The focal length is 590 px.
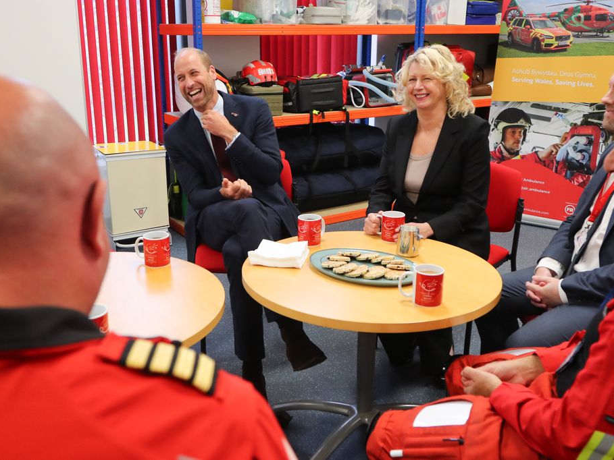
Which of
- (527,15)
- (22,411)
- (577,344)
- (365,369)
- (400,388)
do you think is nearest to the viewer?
(22,411)

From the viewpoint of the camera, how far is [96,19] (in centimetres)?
393

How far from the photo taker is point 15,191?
0.54 meters

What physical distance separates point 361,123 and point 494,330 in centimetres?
284

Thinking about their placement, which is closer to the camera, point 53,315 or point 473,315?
point 53,315

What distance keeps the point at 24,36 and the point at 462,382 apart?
9.61 feet

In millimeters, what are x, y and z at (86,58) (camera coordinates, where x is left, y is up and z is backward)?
(1453, 1135, -3949)

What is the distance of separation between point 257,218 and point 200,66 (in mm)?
751

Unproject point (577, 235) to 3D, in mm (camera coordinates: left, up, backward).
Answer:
(-991, -21, -2141)

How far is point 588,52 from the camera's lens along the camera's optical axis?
3.99 metres

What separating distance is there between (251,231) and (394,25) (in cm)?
254

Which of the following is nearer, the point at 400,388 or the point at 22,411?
the point at 22,411

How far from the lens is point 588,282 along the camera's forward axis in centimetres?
184

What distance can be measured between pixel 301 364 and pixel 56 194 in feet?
6.00

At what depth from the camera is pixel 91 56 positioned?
3.96 metres

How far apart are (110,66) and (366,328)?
10.7 feet

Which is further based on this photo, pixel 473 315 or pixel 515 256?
pixel 515 256

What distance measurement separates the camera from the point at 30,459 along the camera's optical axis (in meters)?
0.52

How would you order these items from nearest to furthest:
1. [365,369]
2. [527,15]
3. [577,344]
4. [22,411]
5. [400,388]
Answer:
1. [22,411]
2. [577,344]
3. [365,369]
4. [400,388]
5. [527,15]

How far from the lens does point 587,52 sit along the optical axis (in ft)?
13.1

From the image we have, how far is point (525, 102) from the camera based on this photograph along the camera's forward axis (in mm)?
4335

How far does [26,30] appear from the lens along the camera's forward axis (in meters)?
3.25

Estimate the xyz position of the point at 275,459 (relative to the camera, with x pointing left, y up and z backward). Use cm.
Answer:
(3, -23, -60)
